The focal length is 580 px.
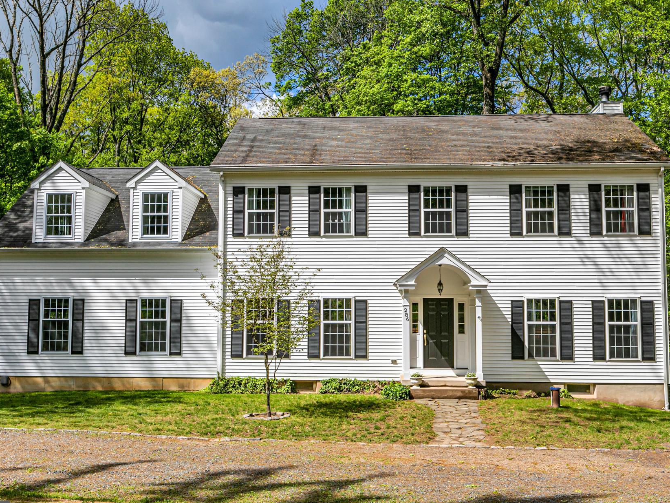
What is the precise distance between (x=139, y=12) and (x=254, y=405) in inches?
1055

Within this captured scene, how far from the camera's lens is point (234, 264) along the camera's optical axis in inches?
699

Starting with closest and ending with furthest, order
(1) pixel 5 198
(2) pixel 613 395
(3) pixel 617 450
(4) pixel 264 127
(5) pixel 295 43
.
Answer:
(3) pixel 617 450
(2) pixel 613 395
(4) pixel 264 127
(1) pixel 5 198
(5) pixel 295 43

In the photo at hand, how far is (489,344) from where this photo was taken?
1725 centimetres

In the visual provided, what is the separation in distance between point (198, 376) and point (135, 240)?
15.6 ft

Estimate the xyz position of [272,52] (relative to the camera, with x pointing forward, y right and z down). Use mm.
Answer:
(36614, -3992, -12633)

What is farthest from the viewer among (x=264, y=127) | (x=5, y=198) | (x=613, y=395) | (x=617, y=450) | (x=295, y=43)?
(x=295, y=43)

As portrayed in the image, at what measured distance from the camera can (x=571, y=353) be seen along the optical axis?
55.9ft

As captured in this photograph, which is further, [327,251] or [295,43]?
[295,43]

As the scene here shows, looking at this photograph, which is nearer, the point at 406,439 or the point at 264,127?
the point at 406,439

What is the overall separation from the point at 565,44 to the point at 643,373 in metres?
18.0

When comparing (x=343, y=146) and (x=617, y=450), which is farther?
(x=343, y=146)

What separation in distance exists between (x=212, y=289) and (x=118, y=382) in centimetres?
406

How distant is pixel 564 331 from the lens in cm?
1710

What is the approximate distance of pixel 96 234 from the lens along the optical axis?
1871 cm

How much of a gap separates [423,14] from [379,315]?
18.8 m

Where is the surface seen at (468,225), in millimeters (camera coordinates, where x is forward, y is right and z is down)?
(17708, 4108, -801)

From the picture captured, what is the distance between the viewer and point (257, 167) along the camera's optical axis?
1782 cm

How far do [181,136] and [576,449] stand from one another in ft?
95.8

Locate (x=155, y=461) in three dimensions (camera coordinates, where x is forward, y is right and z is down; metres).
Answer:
(10.10, -3.13, 3.66)

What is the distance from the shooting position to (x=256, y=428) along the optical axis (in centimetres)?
1306

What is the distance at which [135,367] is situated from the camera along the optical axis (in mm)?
17999

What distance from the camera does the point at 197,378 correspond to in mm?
17869
